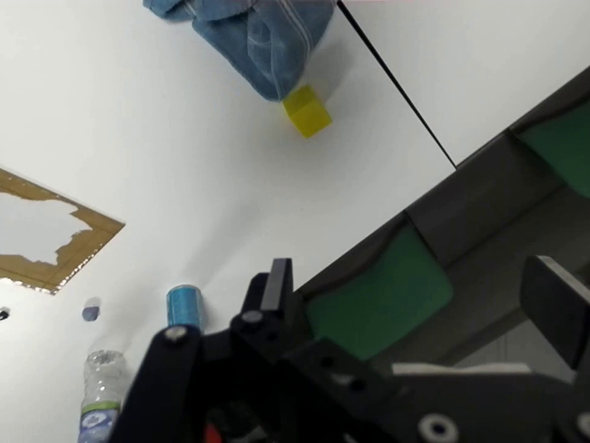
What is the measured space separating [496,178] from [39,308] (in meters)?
1.356

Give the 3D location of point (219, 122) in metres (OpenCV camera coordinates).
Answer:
(-0.111, -0.148, 0.633)

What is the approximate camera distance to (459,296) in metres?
1.691

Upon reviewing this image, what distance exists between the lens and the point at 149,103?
589mm

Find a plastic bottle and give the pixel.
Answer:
[100, 393]

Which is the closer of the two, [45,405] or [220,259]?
[220,259]

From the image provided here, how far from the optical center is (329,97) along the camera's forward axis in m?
0.650

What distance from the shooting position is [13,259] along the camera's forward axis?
2.332ft

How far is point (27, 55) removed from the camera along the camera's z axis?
1.688 feet

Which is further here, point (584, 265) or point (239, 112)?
point (584, 265)

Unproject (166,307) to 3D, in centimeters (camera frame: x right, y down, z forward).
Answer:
(-26.5, 17.9, 89.7)

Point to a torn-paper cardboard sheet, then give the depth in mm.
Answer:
(9, 215), 655 mm

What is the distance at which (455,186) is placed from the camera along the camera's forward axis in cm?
139.9

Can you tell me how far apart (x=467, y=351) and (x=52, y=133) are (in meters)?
1.642

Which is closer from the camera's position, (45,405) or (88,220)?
(88,220)

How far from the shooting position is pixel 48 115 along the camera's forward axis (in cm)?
56.8

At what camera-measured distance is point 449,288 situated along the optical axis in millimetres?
1148

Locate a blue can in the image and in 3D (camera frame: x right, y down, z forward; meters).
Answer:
(184,306), at (-0.211, 0.164, 0.825)

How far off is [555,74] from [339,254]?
0.538 meters

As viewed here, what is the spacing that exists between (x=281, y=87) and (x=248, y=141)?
0.130 metres
